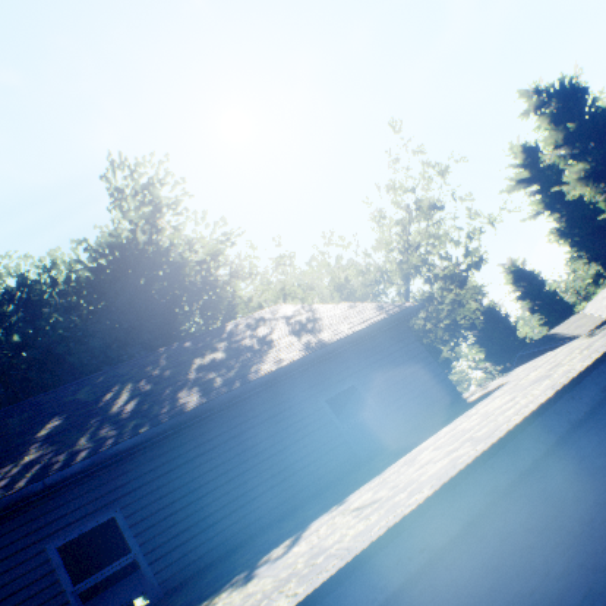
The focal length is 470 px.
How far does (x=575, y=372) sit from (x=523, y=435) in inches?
46.3

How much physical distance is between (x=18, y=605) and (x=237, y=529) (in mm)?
3031

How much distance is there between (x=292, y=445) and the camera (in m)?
8.86

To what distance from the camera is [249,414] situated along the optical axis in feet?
29.8

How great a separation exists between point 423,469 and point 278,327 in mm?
9259

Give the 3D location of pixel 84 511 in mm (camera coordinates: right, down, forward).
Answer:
(-3351, 3290, 7568)

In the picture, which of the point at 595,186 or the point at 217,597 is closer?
the point at 217,597

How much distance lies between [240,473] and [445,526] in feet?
18.3

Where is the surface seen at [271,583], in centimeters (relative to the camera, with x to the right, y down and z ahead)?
(-25, 233, 375)

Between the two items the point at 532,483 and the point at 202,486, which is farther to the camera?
the point at 202,486

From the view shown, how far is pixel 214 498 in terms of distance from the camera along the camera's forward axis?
26.3 feet

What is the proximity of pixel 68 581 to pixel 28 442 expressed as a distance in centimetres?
351

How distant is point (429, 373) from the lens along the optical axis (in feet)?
34.7

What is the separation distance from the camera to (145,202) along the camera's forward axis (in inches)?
1082

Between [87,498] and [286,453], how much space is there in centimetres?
326

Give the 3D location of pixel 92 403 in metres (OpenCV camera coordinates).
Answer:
(-4.66, 2.34, 11.21)

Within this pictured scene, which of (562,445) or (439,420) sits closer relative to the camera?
(562,445)

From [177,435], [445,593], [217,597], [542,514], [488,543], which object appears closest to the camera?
[445,593]

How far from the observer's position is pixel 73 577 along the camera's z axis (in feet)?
38.8

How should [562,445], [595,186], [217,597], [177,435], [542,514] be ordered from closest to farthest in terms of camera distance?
[542,514], [562,445], [217,597], [177,435], [595,186]

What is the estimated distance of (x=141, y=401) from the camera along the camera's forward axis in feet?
33.2

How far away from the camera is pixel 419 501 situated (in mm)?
3426

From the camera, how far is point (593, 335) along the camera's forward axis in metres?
6.67
